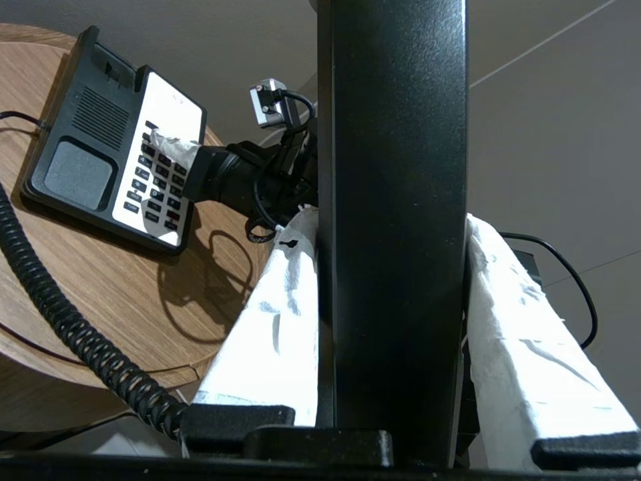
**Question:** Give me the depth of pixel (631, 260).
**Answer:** 84.6 cm

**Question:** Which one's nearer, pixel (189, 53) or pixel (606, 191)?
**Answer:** pixel (189, 53)

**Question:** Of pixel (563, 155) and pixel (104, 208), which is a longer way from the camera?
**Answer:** pixel (563, 155)

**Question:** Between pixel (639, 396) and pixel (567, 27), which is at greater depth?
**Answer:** pixel (567, 27)

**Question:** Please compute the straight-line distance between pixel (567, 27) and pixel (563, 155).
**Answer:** 29.6 cm

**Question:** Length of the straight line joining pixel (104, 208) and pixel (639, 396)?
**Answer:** 99.4 cm

